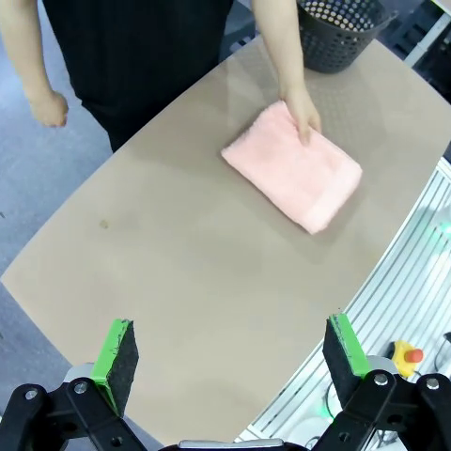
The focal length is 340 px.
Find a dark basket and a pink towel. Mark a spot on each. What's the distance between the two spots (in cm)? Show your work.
Dark basket: at (338, 28), depth ≈ 62.8 cm
Pink towel: at (309, 180), depth ≈ 68.3 cm
Difference across the image ≈ 34.6 cm
Depth difference = 68.3 − 62.8 = 5.5 cm
Straight-line distance = √(difference across the image² + depth difference²) = √(34.6² + 5.5²) = 35.0 cm
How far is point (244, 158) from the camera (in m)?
0.690
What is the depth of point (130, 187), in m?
0.704
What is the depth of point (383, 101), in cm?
83.3
